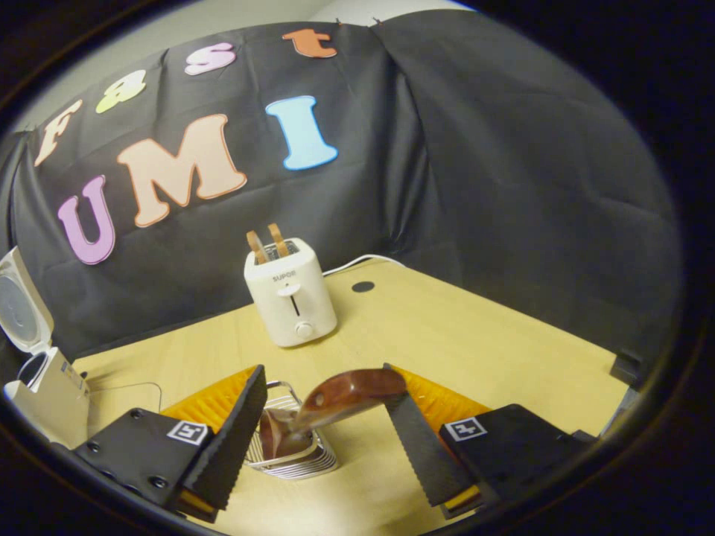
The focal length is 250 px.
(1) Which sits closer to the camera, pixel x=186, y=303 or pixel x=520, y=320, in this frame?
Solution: pixel x=520, y=320
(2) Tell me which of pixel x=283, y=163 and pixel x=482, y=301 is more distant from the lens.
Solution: pixel x=283, y=163
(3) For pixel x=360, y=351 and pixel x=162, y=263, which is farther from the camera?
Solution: pixel x=162, y=263
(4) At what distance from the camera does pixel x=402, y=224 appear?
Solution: 71.1 cm
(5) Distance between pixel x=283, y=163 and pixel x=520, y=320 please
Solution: 68.3 cm
